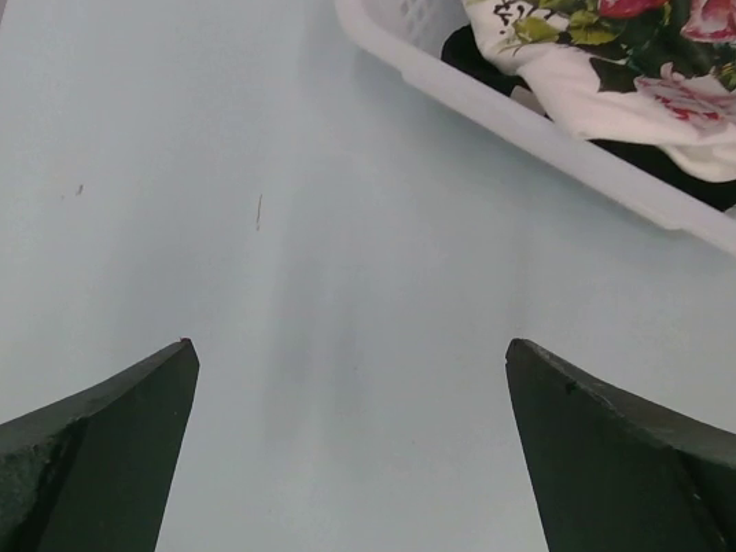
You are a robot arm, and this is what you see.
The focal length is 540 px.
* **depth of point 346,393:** 12.9 in
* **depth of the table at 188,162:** 14.8 in
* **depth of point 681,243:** 12.8 in
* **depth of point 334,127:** 14.5 in
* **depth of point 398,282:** 13.4 in
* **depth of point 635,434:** 3.3 in
